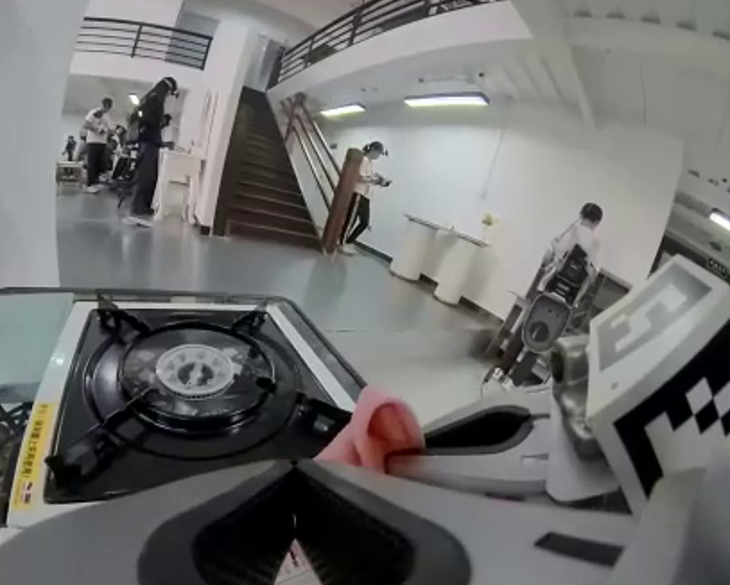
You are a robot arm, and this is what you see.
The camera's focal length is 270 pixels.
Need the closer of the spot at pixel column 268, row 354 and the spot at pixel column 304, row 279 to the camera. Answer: spot at pixel column 268, row 354
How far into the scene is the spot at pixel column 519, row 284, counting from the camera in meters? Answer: 2.88
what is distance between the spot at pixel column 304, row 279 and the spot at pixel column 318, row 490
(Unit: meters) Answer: 2.27
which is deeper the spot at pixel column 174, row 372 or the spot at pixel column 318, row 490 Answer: spot at pixel column 174, row 372
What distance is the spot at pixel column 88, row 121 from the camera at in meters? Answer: 2.36
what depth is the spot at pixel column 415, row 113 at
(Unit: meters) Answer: 3.79
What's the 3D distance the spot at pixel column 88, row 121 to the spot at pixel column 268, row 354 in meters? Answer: 5.08
